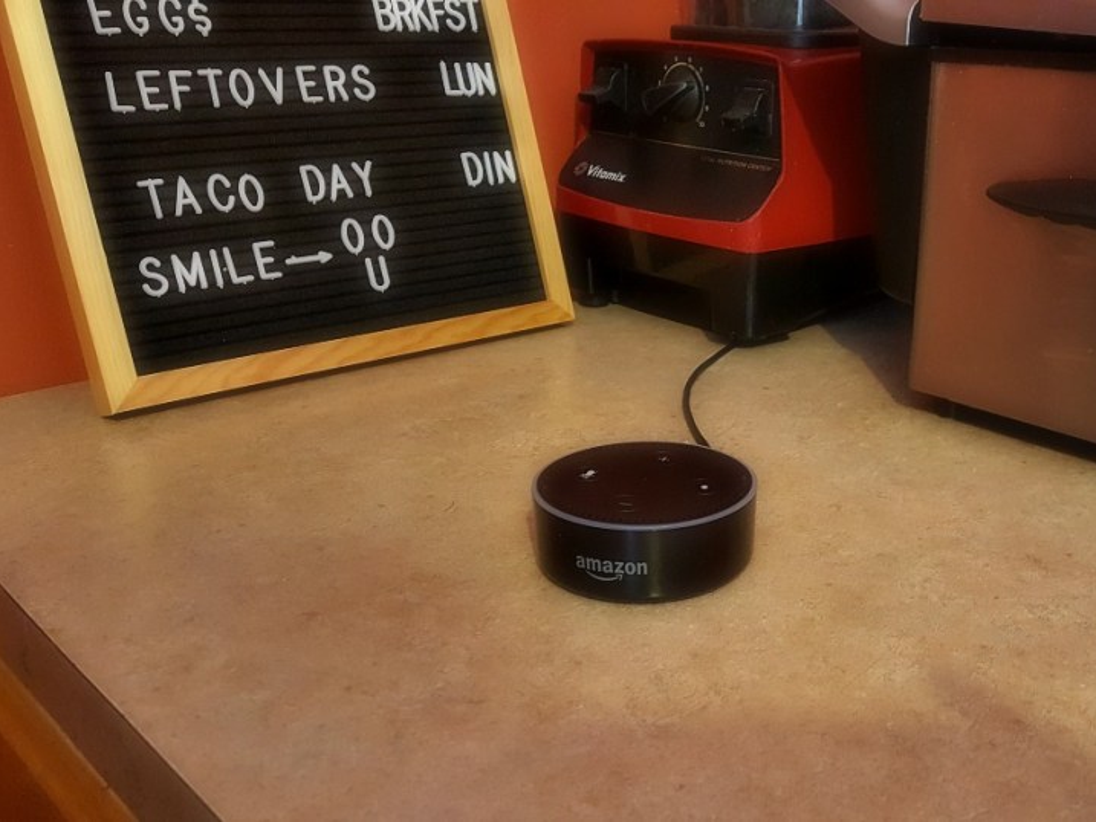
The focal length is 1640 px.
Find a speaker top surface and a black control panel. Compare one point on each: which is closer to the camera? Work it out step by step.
Speaker top surface: at (644, 520), depth ≈ 67.1 cm
Black control panel: at (687, 101), depth ≈ 95.1 cm
Compare the depths: 67.1 < 95.1
Answer: speaker top surface
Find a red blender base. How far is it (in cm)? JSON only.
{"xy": [720, 185], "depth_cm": 94.4}
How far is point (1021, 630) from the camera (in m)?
0.658
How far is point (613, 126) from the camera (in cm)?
100.7
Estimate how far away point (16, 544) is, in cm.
70.3
